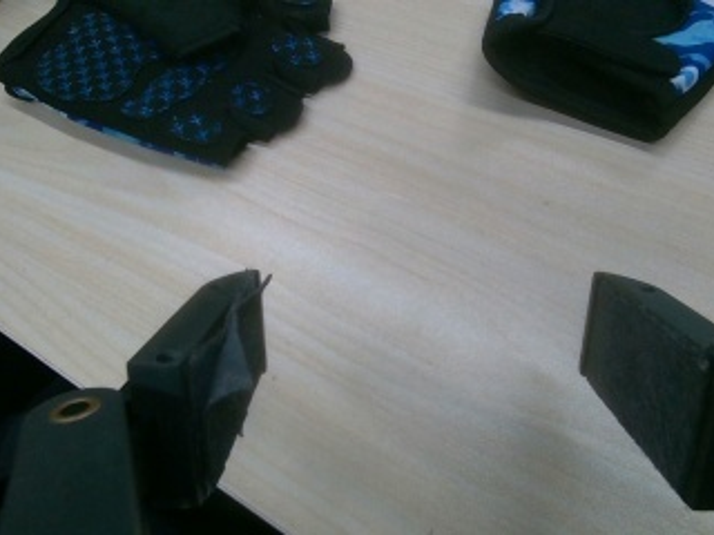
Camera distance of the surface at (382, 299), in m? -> approximately 0.138 metres
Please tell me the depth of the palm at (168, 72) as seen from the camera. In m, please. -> approximately 0.176 metres
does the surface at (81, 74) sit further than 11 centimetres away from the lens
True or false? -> true
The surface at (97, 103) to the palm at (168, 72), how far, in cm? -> approximately 2.7 centimetres
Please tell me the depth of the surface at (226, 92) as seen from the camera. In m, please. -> approximately 0.173 metres
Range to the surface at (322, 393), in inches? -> approximately 5.0 inches
